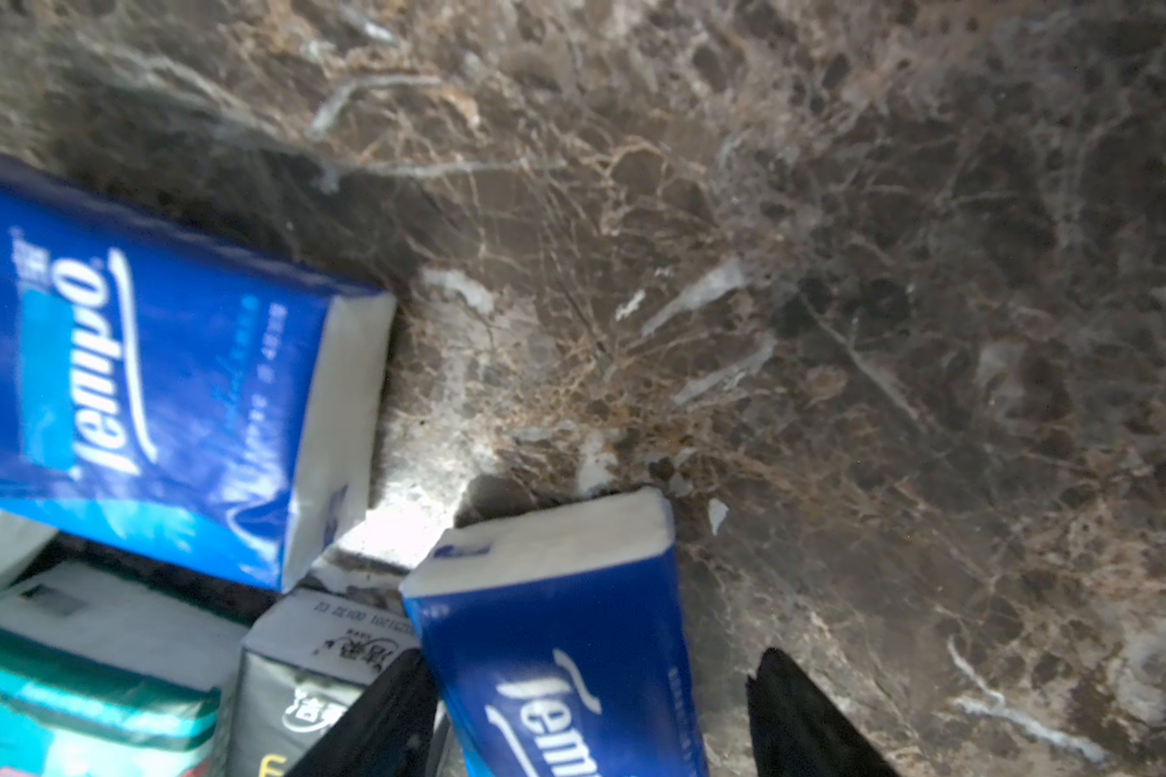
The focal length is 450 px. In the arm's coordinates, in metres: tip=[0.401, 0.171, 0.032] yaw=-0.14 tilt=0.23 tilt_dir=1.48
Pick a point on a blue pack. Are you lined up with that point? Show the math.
Blue pack: at (562, 622)
Going straight down, the gripper lands at: (588, 663)
Gap right in the picture ≈ -0.005 m
Gap up in the picture ≈ 0.019 m
Picture right, in the arm's axes = (cos(yaw), sin(yaw)) = (cos(-0.14), sin(-0.14)) = (0.990, -0.140)
Picture up, in the arm's axes = (-sin(yaw), cos(yaw)) = (0.140, 0.990)
Move = gap right * picture right + gap up * picture up = -0.005 * (0.990, -0.140) + 0.019 * (0.140, 0.990) = (-0.002, 0.020) m
Target = tip + move = (0.401, 0.171) + (-0.002, 0.020) = (0.399, 0.191) m
Distance to move = sqrt((-0.002)^2 + 0.020^2) = 0.02010 m
Lined up (within 0.02 m)? 0.02010 >= 0.02, so no
